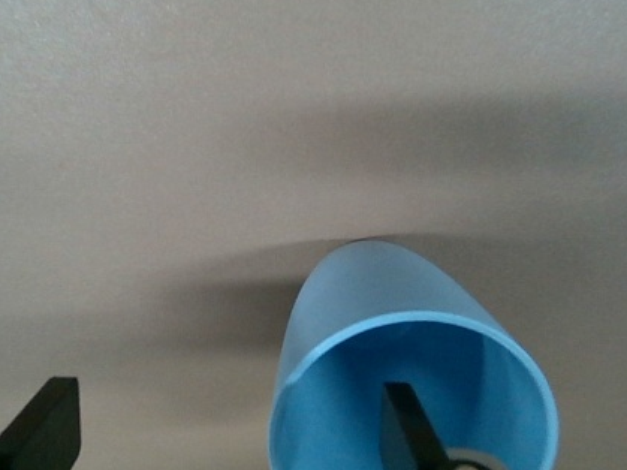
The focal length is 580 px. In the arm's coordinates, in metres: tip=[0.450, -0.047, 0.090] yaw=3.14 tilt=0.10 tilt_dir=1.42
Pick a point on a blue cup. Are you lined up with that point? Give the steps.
Blue cup: at (379, 318)
Going straight down, the gripper lands at: (246, 297)
Offset right in the picture ≈ 0.041 m
Offset up in the picture ≈ 0.031 m, after correcting for the viewing angle (in raw pixels, the point is below the landing spot)
Picture right, in the arm's axes = (cos(yaw), sin(yaw)) = (cos(3.14), sin(3.14)) = (-1.000, 0.002)
Picture up, in the arm's axes = (-sin(yaw), cos(yaw)) = (-0.002, -1.000)
Move = offset right × picture right + offset up × picture up = 0.041 × (-1.000, 0.002) + 0.031 × (-0.002, -1.000) = (-0.041, -0.031) m
Target = tip + move = (0.450, -0.047) + (-0.041, -0.031) = (0.409, -0.078) m
Length of the move = √((-0.041)² + (-0.031)²) = 0.051 m
Lined up (within 0.02 m)? 0.051 ≥ 0.02, so no
